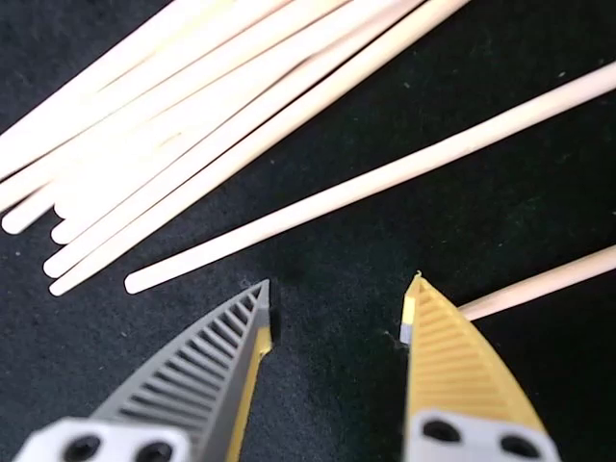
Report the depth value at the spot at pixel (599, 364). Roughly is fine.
5 inches
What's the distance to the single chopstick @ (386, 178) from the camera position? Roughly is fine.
5 inches
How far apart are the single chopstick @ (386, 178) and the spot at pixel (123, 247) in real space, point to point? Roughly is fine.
3 inches
